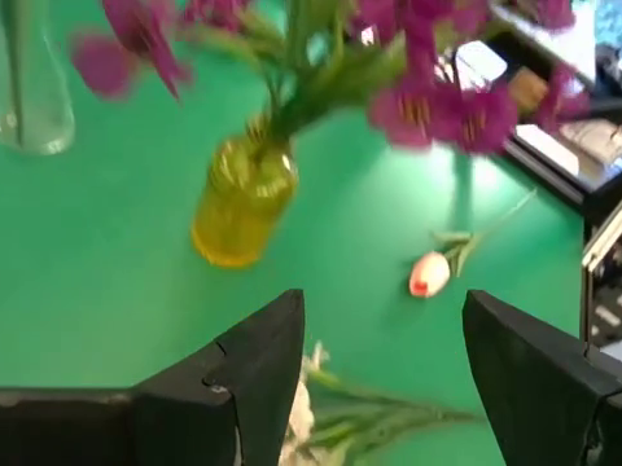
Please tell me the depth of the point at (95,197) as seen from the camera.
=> Around 34.9 cm.
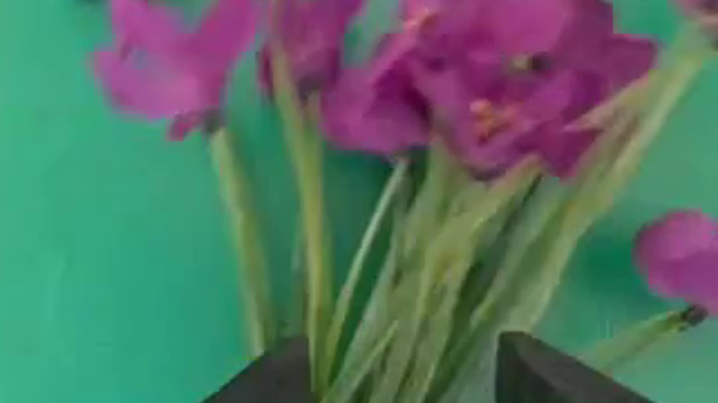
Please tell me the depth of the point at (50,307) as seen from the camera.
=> Around 16.1 cm.
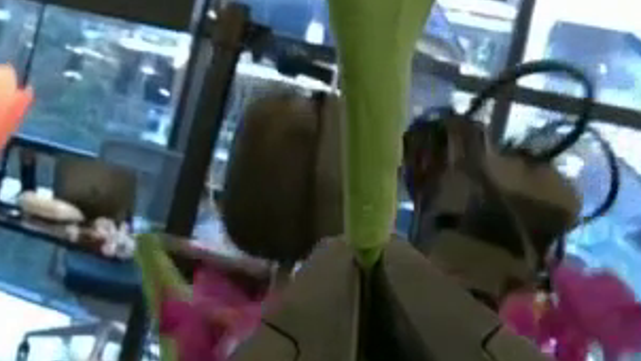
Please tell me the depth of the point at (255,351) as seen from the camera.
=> Around 6.8 cm.
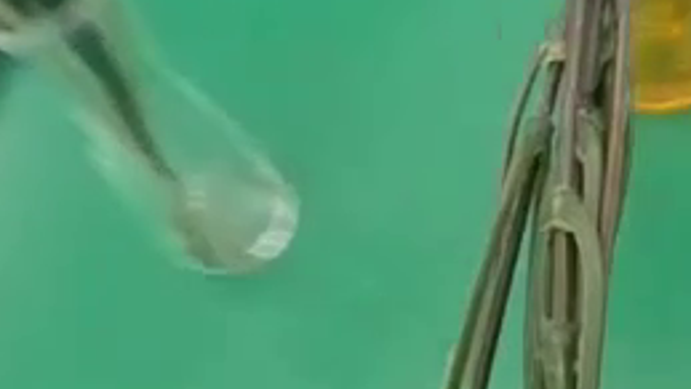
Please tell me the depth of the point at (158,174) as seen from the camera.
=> Around 34.5 cm.
